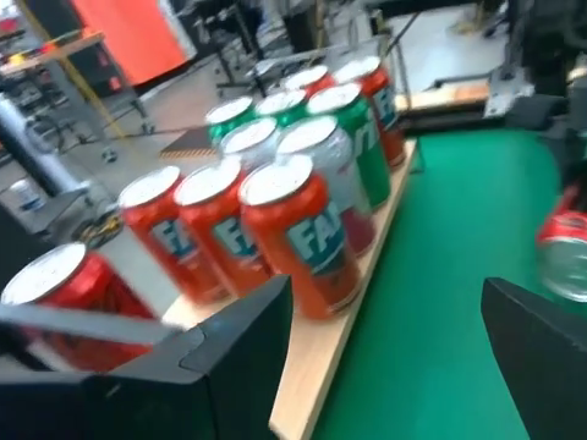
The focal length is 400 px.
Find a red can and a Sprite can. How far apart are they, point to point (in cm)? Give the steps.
Red can: at (146, 201), depth ≈ 31.4 cm
Sprite can: at (339, 102), depth ≈ 35.8 cm
Offset in the image plane ≈ 17.8 cm
Depth offset = 35.8 - 31.4 = 4.4 cm
Distance = √(offset in the image plane² + depth offset²) = √(17.8² + 4.4²) = 18.3 cm
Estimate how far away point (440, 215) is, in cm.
45.9
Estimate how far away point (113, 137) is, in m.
4.10
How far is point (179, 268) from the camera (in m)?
0.35
